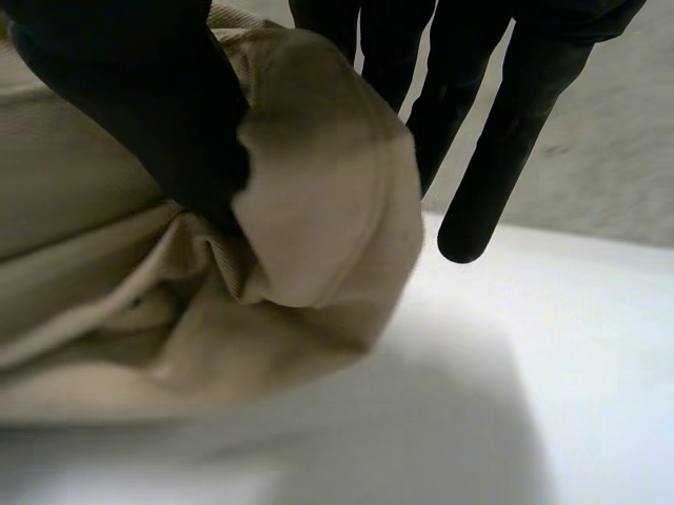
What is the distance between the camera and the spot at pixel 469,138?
Somewhere near 56.8 centimetres.
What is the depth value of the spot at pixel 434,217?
It's roughly 60.0 centimetres from the lens.
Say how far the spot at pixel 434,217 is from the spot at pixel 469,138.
Close to 11.8 centimetres.
